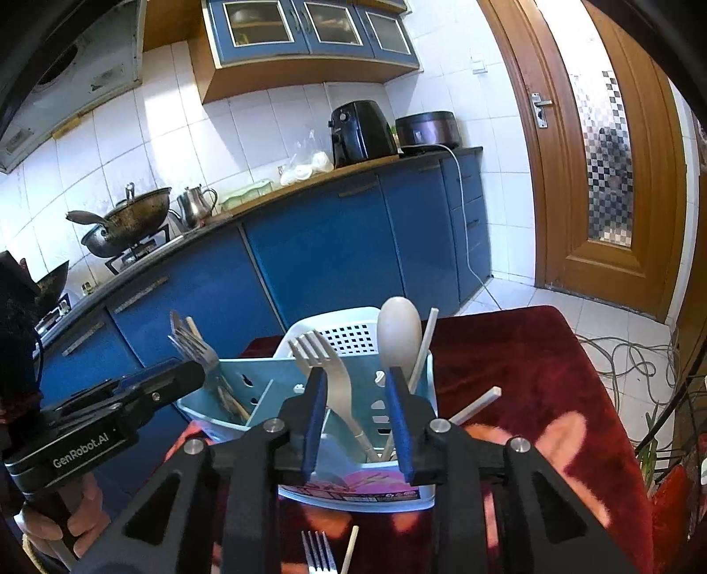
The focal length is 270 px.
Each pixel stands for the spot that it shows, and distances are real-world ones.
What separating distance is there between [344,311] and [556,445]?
0.942 feet

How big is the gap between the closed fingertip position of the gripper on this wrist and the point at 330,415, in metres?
0.055

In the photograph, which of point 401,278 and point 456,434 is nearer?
point 456,434

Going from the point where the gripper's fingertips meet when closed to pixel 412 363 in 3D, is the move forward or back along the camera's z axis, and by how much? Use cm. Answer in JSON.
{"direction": "forward", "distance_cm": 2.9}

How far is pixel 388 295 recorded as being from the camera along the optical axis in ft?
3.133

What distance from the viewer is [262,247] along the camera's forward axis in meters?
0.631

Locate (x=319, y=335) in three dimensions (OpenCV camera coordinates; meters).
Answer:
(-0.020, 0.016, 0.153)

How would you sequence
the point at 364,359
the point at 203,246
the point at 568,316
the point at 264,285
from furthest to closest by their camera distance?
the point at 568,316 > the point at 264,285 > the point at 203,246 > the point at 364,359

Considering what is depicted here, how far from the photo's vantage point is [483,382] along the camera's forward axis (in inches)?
11.09

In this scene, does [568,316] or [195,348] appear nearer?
[195,348]

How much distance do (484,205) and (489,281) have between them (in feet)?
1.516

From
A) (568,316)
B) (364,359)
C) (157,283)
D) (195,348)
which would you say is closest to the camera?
(364,359)

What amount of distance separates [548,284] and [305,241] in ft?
4.342

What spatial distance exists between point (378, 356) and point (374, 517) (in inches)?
6.02

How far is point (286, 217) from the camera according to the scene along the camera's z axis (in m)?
0.650

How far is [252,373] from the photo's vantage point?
0.213 metres

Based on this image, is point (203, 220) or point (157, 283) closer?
point (157, 283)

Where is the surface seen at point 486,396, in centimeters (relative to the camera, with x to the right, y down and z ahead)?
(5.5, 3.8, 10.0)

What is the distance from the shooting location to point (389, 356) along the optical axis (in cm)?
16.1

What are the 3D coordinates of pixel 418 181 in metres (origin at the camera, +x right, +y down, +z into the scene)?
(0.242, -0.471, 0.923)

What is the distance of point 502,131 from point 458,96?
1.000ft

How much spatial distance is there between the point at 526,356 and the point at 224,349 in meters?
0.641

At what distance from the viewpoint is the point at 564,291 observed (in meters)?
1.158

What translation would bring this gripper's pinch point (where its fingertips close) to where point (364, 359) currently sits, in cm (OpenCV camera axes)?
(0.5, -0.2, 4.7)

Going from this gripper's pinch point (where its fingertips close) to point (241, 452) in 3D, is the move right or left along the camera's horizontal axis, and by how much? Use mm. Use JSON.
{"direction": "left", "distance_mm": 33}

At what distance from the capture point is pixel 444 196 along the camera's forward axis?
3.416 ft

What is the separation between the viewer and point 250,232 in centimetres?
60.1
